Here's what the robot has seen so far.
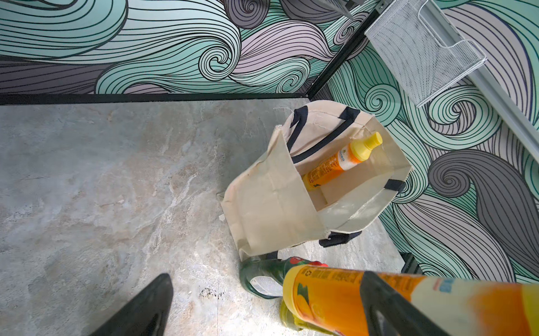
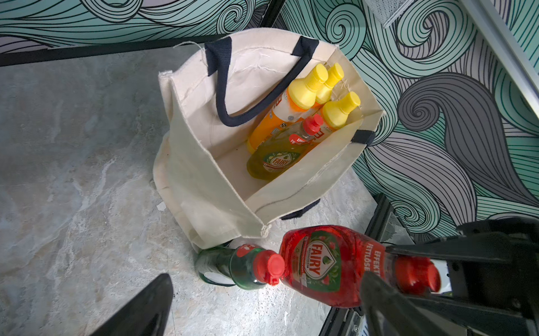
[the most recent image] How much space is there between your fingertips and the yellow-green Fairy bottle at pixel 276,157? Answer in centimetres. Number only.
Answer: 29.7
